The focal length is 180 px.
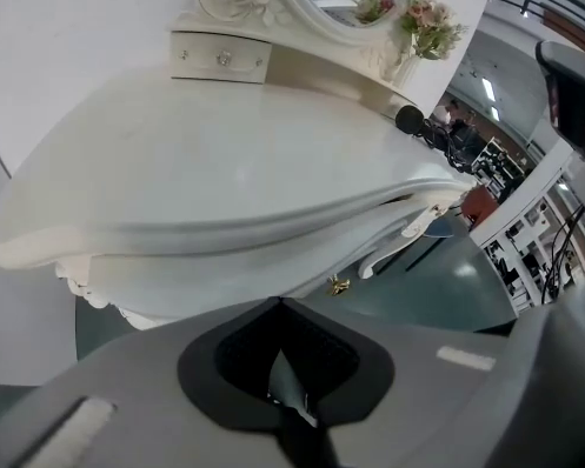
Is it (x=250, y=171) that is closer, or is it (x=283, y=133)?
(x=250, y=171)

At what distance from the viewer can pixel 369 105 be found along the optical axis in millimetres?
446

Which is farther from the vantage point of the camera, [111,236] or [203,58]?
[203,58]

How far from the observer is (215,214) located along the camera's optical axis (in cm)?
8.5

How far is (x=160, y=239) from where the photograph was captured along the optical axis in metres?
0.07

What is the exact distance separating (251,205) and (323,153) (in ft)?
0.33

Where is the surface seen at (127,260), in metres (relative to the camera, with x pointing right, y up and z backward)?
(-0.094, -0.018, -0.079)

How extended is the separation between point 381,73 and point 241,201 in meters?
0.68

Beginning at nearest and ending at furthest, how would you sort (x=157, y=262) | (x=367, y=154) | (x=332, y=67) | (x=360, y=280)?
1. (x=157, y=262)
2. (x=367, y=154)
3. (x=332, y=67)
4. (x=360, y=280)

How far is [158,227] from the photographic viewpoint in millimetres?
72

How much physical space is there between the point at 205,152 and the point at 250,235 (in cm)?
7.3

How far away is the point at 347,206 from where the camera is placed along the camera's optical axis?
12.8 cm

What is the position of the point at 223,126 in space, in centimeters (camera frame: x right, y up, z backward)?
(-6.2, 9.7, -13.6)

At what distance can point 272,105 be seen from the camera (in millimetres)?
205

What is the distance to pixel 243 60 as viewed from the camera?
20.9 centimetres

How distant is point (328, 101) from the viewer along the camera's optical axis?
318 millimetres

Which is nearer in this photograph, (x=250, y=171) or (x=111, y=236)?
(x=111, y=236)

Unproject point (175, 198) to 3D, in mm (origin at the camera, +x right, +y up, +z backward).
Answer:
(-62, 18, -82)

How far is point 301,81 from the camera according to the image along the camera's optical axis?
355mm

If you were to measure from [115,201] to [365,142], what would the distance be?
0.27 m

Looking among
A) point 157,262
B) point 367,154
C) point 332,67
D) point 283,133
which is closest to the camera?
point 157,262

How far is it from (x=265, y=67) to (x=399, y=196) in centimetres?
31.4

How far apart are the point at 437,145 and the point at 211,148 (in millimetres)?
536
